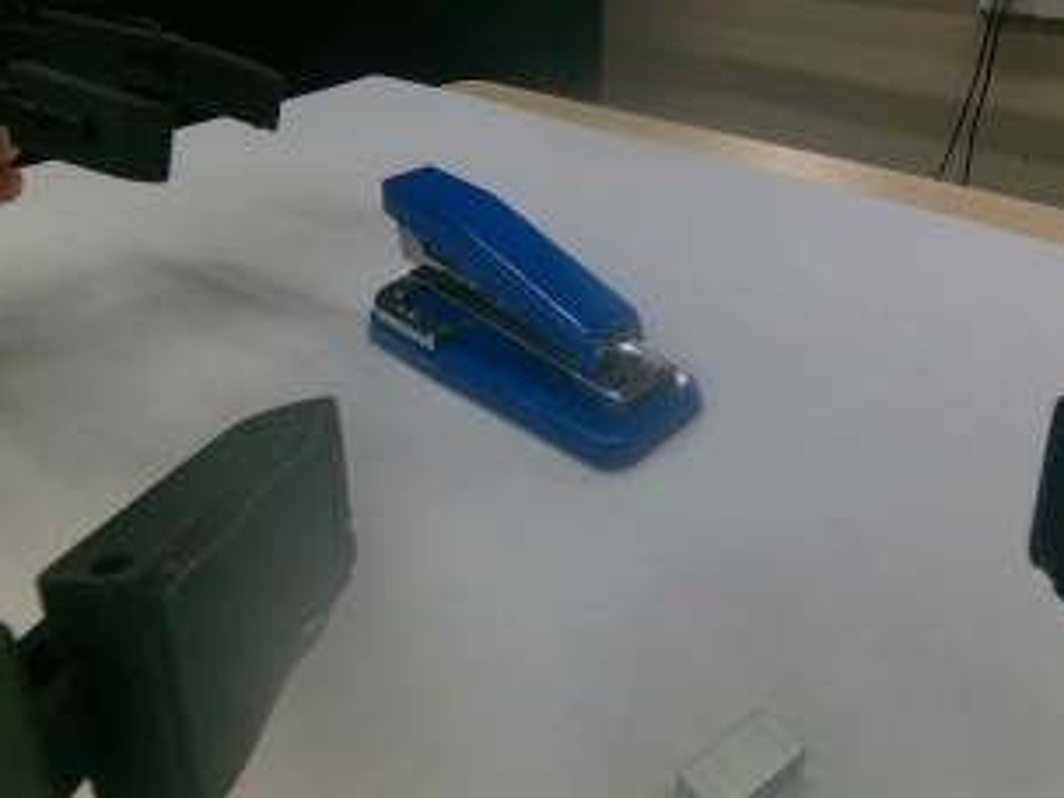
Question: If you subtract the horizontal image position of the blue stapler from that of the staple block located at (750,764), measured from the left edge, is the result positive?
Answer: Yes

Question: Suppose a sound pulse were emitted from the camera. Which would it hit sooner, the staple block located at (750,764) or the blue stapler?
Answer: The staple block

Question: Suppose the staple block located at (750,764) and a cup placed at the exact middle of the image trade positions. Which way does the cup travel, left or right?
Answer: Right

Question: Would the blue stapler need a longer hook than the staple block located at (750,764) to pull it in to the camera?
Answer: Yes

Question: Turn the image a quarter turn counterclockwise. Which of the staple block located at (750,764) or the blue stapler would then be further right?
Answer: The staple block

